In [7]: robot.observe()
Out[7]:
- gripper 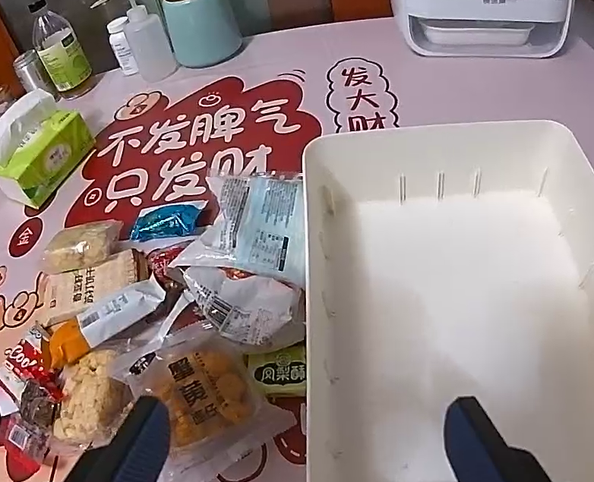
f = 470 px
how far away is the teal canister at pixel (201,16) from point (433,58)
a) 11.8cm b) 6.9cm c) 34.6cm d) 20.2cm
c
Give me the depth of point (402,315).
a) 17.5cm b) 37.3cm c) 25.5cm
b
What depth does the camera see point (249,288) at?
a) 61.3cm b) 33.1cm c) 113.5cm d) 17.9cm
b
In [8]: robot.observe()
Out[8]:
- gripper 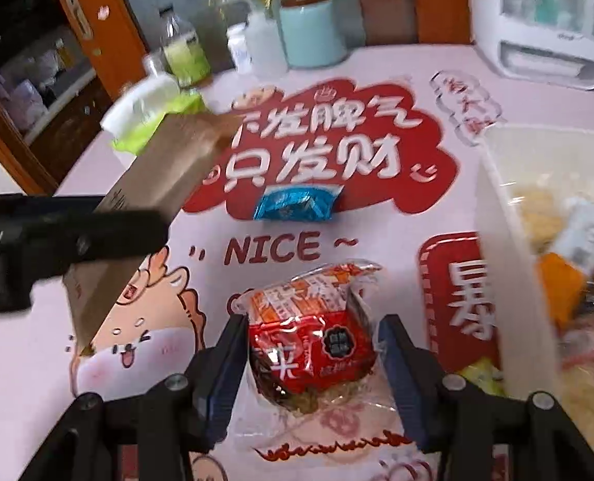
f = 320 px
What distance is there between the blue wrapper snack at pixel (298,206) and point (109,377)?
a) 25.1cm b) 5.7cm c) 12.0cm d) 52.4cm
a
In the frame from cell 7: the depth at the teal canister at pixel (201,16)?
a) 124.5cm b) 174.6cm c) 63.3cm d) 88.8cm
c
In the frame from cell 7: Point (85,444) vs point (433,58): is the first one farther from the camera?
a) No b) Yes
a
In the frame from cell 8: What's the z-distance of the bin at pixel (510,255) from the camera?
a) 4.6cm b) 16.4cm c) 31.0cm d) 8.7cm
b
